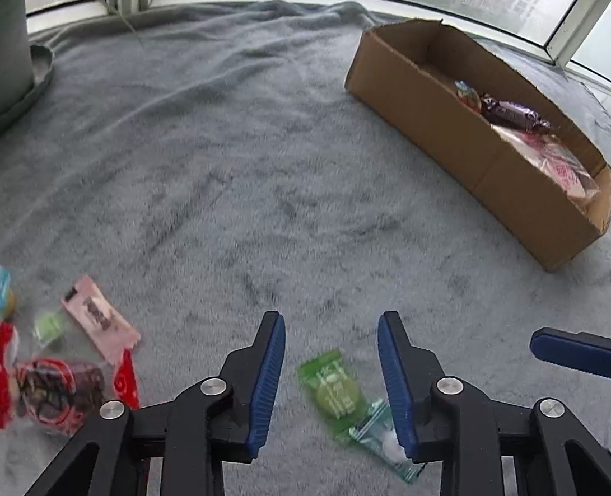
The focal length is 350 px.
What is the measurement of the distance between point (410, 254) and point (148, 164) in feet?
0.59

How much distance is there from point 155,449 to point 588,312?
31.9 centimetres

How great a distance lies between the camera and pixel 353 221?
0.701 ft

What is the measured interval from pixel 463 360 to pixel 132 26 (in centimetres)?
42.3

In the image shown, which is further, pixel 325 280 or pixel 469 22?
pixel 469 22

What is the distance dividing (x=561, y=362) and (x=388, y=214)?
141 millimetres

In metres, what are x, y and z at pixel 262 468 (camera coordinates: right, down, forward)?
(-0.022, 0.101, 0.134)

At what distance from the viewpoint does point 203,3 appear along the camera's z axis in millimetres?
312

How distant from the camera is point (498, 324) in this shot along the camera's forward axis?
19.7cm

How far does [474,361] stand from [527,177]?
0.431ft

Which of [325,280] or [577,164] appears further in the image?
[577,164]

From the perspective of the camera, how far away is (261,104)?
0.827 feet

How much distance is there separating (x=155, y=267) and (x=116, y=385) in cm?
6.9

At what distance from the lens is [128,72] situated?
0.24 metres

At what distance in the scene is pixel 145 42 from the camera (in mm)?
271

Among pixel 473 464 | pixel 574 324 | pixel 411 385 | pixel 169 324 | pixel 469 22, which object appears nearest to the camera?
pixel 473 464

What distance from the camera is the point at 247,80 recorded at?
26.4cm

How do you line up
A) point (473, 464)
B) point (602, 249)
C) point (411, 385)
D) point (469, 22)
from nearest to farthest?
1. point (473, 464)
2. point (411, 385)
3. point (602, 249)
4. point (469, 22)

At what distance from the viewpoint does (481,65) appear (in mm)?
312

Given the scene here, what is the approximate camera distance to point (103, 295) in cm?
15.7

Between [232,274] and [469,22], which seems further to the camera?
[469,22]

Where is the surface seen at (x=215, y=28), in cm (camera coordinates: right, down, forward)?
(-9.8, -22.5, 29.7)

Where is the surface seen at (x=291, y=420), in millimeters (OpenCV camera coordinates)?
(-8, 82, 149)
